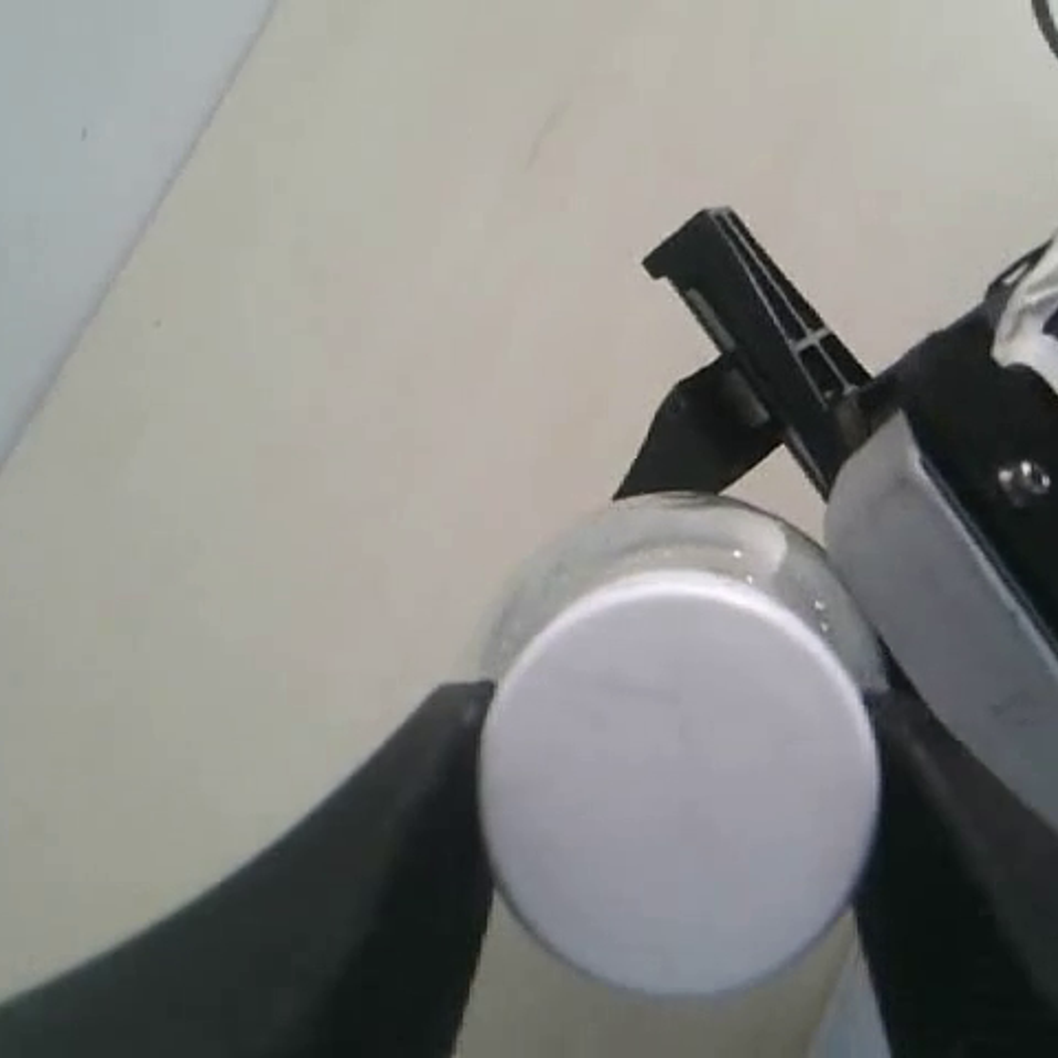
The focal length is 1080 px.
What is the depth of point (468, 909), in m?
0.100
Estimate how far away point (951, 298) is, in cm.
36.9
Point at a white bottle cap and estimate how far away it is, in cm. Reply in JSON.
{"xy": [679, 779], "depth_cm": 9.6}
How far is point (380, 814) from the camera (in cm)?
8.3
